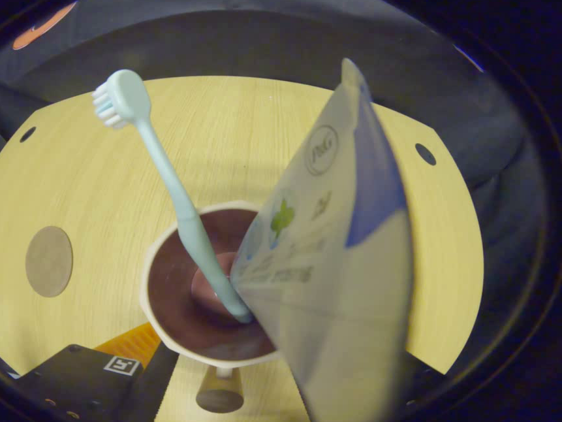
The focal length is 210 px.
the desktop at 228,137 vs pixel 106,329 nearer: Pixel 106,329
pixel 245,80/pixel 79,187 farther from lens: Pixel 245,80
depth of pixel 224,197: 19.8 cm
